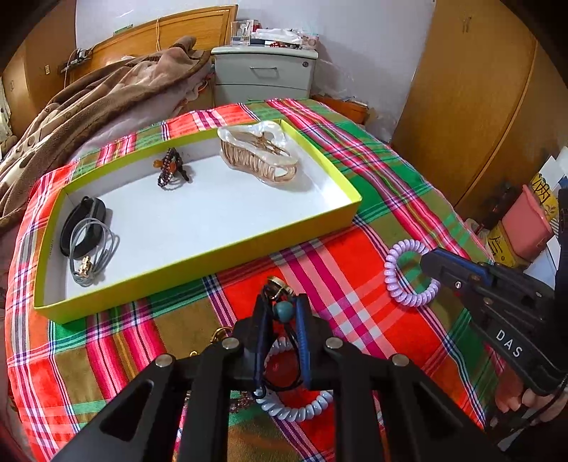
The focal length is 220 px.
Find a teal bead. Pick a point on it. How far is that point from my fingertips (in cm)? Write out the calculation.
Where the fingertips would meet: at (280, 301), depth ~ 13.1 cm
Teal bead: at (283, 308), depth ~ 10.8 cm
Ahead = object depth - fingertip depth = 10.8 - 13.1 = -2.3 cm
Right of the fingertips ~ 0.1 cm
Down from the fingertips ~ -0.2 cm
Straight-line distance = sqrt(ahead**2 + right**2 + down**2) = sqrt((-2.3)**2 + 0.1**2 + (-0.2)**2) = 2.3 cm
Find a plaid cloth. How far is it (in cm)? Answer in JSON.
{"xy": [168, 323], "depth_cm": 12.1}
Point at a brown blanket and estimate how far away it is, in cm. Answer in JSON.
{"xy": [137, 87], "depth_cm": 39.9}
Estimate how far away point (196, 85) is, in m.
0.630
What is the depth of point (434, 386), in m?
0.047
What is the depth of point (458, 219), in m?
0.217
